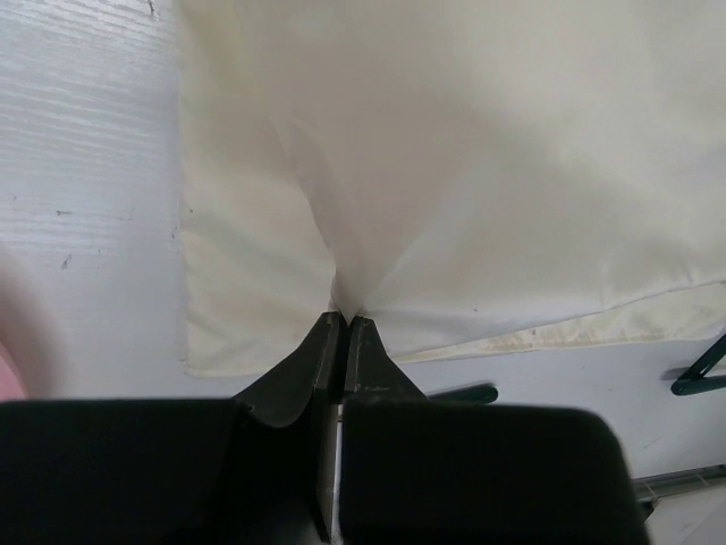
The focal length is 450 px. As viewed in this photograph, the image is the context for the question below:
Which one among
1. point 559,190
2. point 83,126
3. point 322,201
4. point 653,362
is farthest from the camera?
point 653,362

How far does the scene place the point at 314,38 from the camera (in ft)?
0.61

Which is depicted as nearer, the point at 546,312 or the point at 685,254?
the point at 546,312

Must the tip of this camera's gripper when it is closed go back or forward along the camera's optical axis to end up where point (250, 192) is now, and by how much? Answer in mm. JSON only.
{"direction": "forward", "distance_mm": 65}

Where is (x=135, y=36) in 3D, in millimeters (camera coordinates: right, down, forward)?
(-89, -93, 171)

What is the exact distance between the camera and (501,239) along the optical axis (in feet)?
0.85

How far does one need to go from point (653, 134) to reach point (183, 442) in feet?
1.03

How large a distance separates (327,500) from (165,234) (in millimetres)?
165

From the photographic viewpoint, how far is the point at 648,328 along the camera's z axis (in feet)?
1.22

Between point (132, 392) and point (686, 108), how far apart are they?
0.37 m

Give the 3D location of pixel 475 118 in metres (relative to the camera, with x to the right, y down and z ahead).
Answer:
(0.056, -0.079, 0.222)

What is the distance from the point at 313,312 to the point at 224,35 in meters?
0.14

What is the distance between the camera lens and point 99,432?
33mm

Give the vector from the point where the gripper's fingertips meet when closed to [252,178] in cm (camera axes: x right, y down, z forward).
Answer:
(-4.7, -6.3, 6.3)

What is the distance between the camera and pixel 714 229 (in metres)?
0.31

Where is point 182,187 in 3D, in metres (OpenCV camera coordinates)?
(-0.084, -0.041, 0.207)

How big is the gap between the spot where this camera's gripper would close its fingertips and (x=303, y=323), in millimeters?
114

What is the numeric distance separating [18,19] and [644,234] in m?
0.35

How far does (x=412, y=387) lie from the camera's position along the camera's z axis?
0.290ft

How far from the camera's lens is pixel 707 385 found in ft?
1.46

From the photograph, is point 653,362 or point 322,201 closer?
point 322,201

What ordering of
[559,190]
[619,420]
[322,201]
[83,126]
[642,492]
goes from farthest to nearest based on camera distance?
[642,492] > [619,420] > [559,190] > [322,201] > [83,126]

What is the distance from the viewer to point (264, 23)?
179 millimetres

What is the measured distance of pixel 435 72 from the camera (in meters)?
0.20

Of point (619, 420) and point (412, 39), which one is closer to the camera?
point (412, 39)

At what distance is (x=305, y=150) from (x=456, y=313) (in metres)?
0.13

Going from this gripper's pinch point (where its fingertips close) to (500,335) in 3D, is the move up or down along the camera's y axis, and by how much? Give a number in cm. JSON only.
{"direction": "down", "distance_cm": 2.3}
